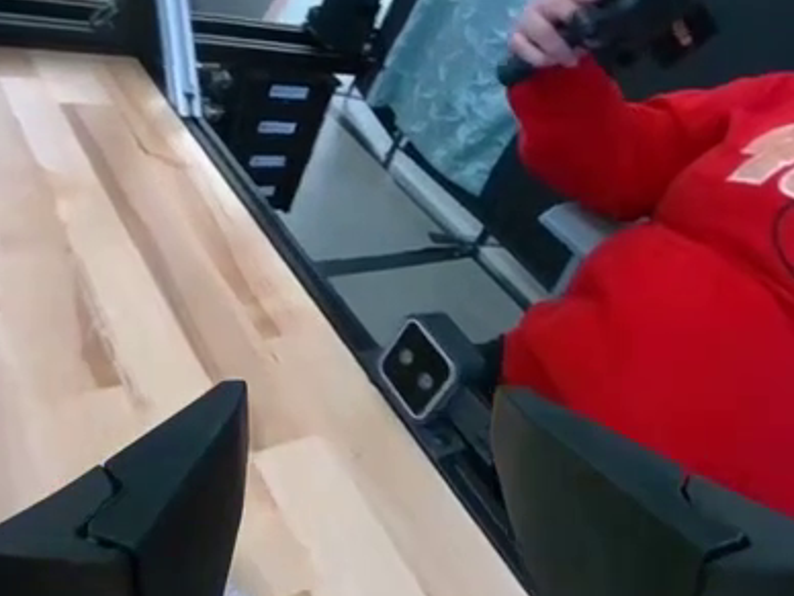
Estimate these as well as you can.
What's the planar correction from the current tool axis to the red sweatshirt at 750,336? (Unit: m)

It's 0.257 meters to the right and 0.099 meters down in the gripper's frame.

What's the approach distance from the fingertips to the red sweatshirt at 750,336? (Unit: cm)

About 27.9 centimeters, forward only.

